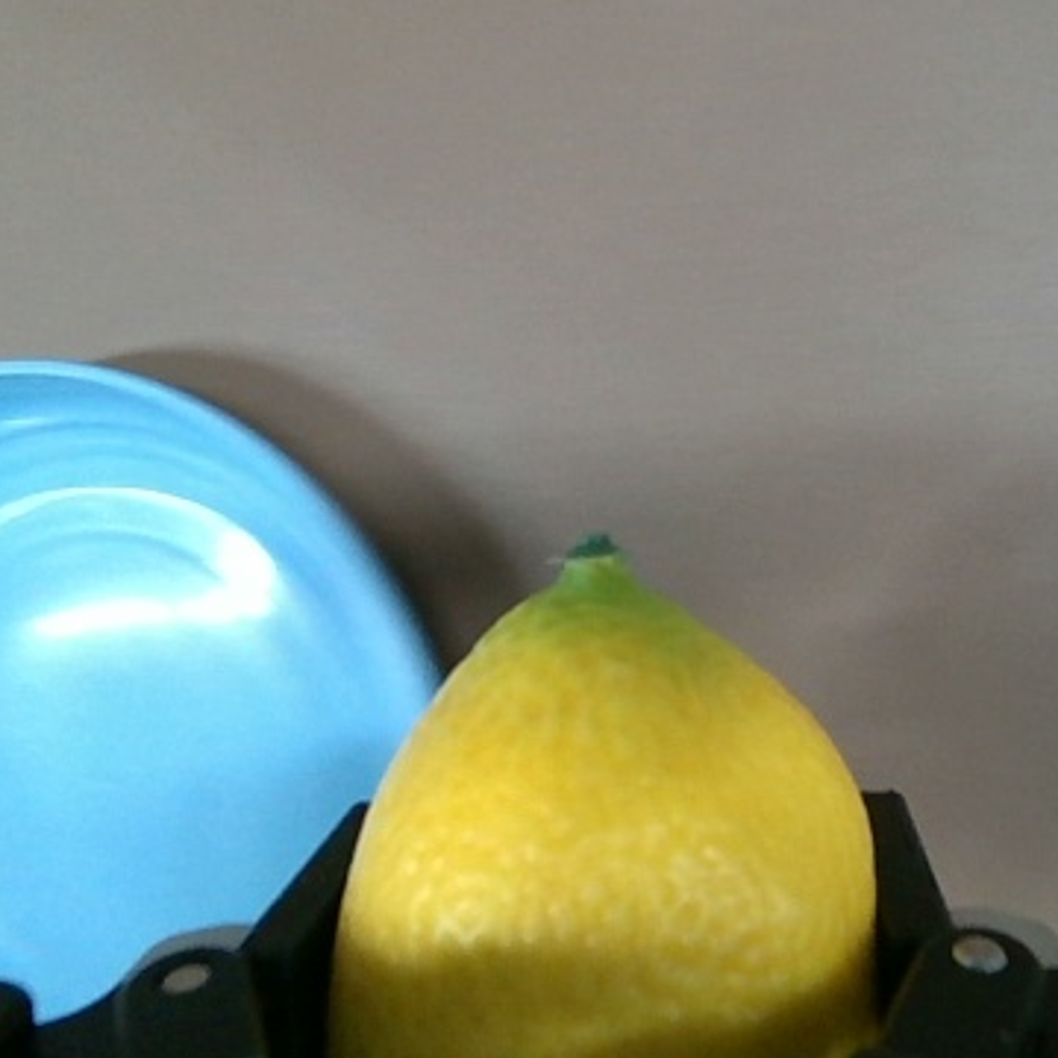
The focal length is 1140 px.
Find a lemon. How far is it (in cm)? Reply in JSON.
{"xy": [612, 900], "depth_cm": 11.0}
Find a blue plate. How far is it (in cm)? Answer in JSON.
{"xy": [89, 665], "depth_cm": 26.1}
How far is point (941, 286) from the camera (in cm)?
22.3
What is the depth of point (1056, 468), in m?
0.221
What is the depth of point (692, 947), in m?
0.109
